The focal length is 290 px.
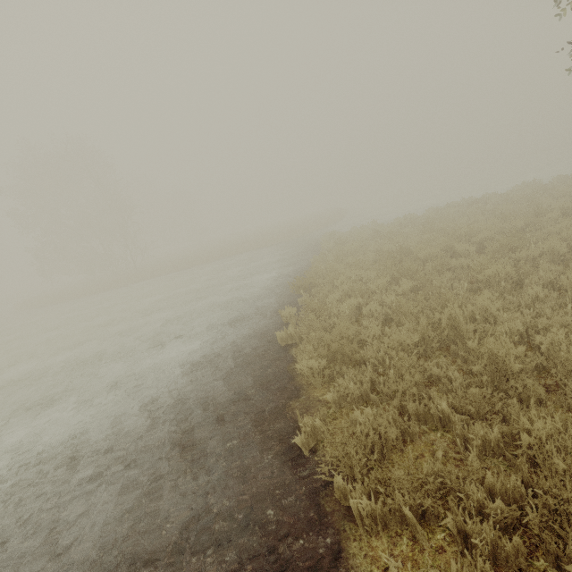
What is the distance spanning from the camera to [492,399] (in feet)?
10.6

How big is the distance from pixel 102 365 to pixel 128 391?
2947mm

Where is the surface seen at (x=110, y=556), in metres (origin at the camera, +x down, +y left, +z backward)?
(2.87, 1.86, -3.03)

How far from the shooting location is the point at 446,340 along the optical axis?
4.62 metres

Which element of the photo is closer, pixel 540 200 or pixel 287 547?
pixel 287 547

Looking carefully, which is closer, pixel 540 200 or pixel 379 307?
pixel 379 307

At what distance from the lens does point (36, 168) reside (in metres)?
30.2

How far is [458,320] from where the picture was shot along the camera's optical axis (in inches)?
180

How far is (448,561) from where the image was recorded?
7.33 ft

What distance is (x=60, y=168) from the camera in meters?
32.9

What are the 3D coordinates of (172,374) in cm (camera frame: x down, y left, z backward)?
(209, 270, -679)

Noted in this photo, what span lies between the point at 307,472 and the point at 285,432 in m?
0.74

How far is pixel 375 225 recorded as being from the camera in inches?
741

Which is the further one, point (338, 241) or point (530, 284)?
point (338, 241)

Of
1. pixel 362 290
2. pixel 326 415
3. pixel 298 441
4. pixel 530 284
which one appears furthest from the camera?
pixel 362 290

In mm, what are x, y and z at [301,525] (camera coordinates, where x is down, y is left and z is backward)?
(2331, -153, -2789)

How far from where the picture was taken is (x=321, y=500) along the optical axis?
296 centimetres

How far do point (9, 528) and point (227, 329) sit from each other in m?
5.54

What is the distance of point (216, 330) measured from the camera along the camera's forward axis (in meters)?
8.82

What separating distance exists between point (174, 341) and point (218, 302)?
3400mm

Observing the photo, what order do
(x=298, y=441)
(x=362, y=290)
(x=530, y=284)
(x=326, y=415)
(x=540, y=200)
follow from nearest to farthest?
(x=298, y=441), (x=326, y=415), (x=530, y=284), (x=362, y=290), (x=540, y=200)

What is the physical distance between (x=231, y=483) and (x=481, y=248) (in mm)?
9275
